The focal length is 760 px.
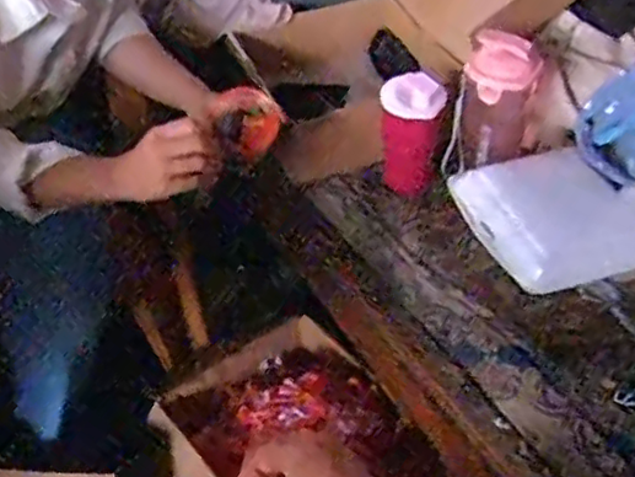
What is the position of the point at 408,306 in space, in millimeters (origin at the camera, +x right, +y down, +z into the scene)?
(104, 78, 862)

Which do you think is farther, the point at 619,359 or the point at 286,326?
the point at 286,326

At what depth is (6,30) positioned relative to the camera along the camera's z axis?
811 millimetres

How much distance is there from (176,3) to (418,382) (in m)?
0.650

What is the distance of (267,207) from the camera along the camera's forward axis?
96.6 cm

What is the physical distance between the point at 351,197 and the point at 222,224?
19.1 centimetres

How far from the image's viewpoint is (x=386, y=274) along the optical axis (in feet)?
2.902

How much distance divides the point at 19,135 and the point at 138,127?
0.139 m

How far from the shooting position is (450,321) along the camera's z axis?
0.826m

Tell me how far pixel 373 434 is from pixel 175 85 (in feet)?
1.608

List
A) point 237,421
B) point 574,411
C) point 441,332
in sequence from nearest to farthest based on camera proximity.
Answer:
point 574,411 < point 441,332 < point 237,421

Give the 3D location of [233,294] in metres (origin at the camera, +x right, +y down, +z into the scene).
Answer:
(-0.116, 0.078, 1.047)

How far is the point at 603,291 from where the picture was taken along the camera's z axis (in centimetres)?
79.0

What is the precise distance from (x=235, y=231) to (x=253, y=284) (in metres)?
0.083

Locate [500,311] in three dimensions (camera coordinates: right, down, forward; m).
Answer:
(0.193, 0.077, 0.798)

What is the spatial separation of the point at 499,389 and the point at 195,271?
1.493ft

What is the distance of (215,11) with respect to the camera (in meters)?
1.087

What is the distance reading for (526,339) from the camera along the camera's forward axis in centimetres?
76.5

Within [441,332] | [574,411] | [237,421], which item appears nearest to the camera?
[574,411]

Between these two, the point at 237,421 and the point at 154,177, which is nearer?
the point at 154,177

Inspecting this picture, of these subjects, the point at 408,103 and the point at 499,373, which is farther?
the point at 408,103

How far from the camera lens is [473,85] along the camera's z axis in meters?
0.843

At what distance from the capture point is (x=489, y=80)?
83.4cm
